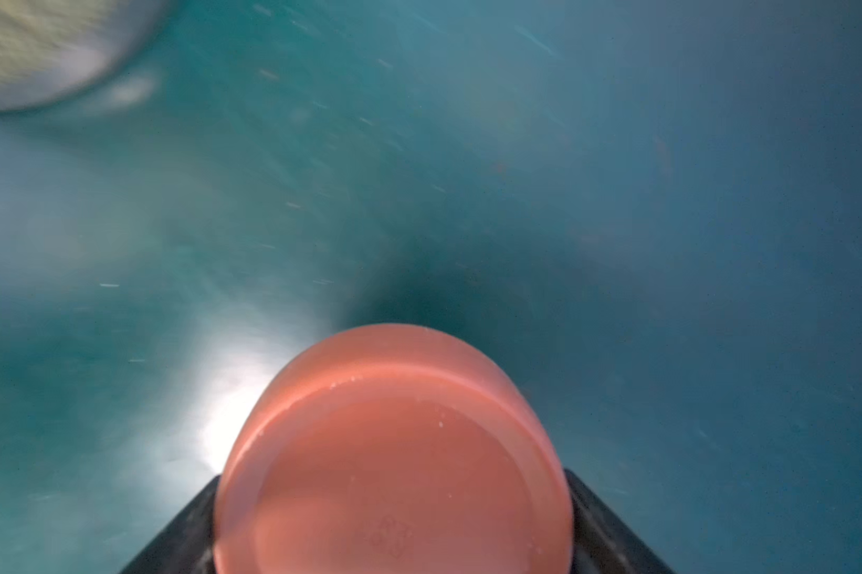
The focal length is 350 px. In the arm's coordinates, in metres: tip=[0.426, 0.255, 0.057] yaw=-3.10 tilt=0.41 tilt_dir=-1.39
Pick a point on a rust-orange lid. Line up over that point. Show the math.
Rust-orange lid: at (393, 414)
Where the gripper would land: (382, 498)
Gap right in the picture ~ 0.003 m
Gap up in the picture ~ 0.029 m
Picture right, in the arm's axes = (cos(yaw), sin(yaw)) = (cos(-3.10), sin(-3.10)) = (-0.999, -0.042)
Picture up, in the arm's axes = (-sin(yaw), cos(yaw)) = (0.042, -0.999)
Move = gap right * picture right + gap up * picture up = 0.003 * (-0.999, -0.042) + 0.029 * (0.042, -0.999) = (-0.002, -0.029) m
New position = tip + move = (0.426, 0.255) + (-0.002, -0.029) = (0.424, 0.226) m
Length of the move = sqrt((-0.002)**2 + (-0.029)**2) = 0.029 m
Lined up before moving (within 0.02 m)? 0.029 >= 0.02, so no
